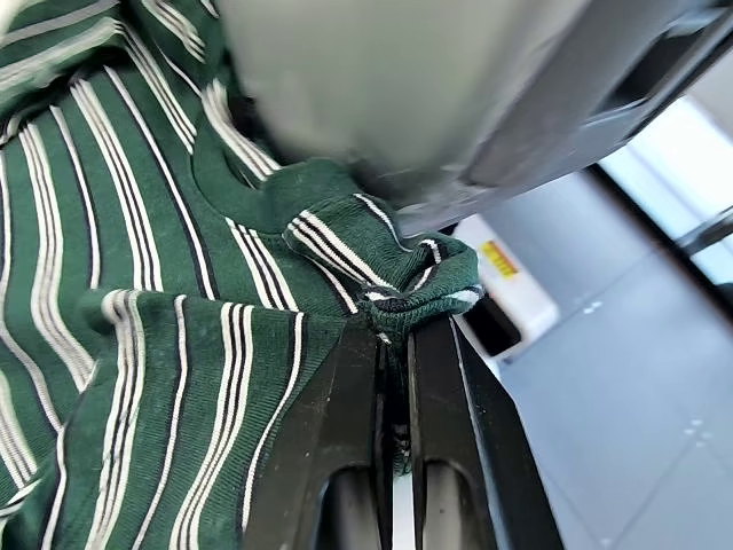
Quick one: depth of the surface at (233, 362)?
4.4 inches
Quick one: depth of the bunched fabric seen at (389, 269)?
4.0 inches
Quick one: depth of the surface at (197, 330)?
4.7 inches
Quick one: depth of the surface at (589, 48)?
4.4 inches
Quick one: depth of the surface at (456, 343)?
2.9 inches
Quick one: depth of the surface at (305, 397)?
2.5 inches
